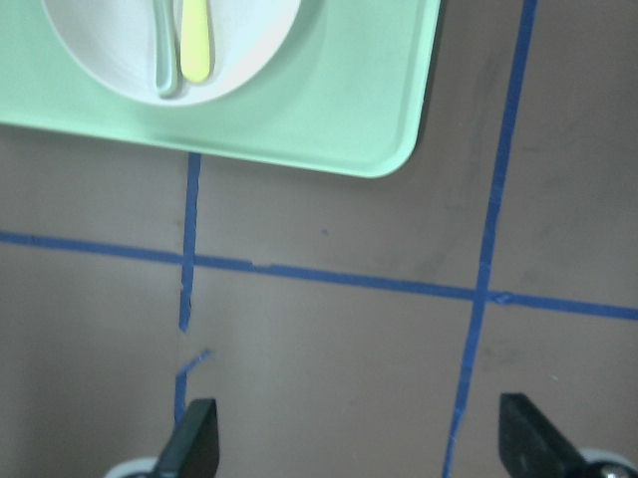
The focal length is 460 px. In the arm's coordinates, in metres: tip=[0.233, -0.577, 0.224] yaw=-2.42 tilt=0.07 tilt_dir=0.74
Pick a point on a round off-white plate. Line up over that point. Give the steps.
Round off-white plate: pixel (107, 35)
Going straight down, the gripper lands at: (355, 281)
Offset right in the picture ~ -0.185 m
Offset up in the picture ~ 0.197 m
Picture right, in the arm's axes = (cos(yaw), sin(yaw)) = (cos(-2.42), sin(-2.42)) = (-0.751, -0.661)
Picture up, in the arm's axes = (-sin(yaw), cos(yaw)) = (0.661, -0.751)
Move = offset right * picture right + offset up * picture up = -0.185 * (-0.751, -0.661) + 0.197 * (0.661, -0.751) = (0.269, -0.026) m
Goal = tip + move = (0.233, -0.577) + (0.269, -0.026) = (0.502, -0.603) m
Distance to move = sqrt(0.269**2 + (-0.026)**2) = 0.270 m
Lined up already (within 0.02 m)? 0.270 >= 0.02, so no
